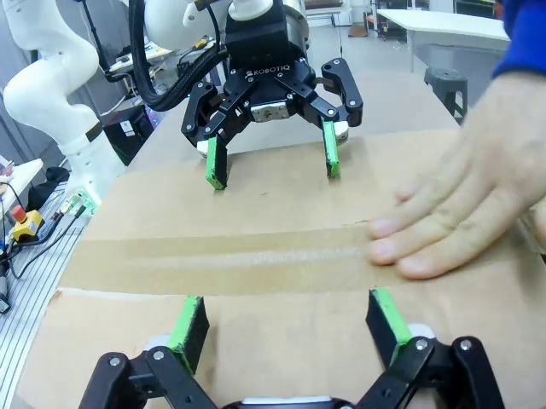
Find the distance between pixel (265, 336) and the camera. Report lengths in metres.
0.151 m
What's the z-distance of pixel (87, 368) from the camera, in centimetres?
13.5 cm
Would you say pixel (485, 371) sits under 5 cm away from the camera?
no
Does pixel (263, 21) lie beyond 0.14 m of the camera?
yes
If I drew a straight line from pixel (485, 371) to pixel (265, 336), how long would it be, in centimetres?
10.8 cm
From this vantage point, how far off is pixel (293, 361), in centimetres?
12.9 cm
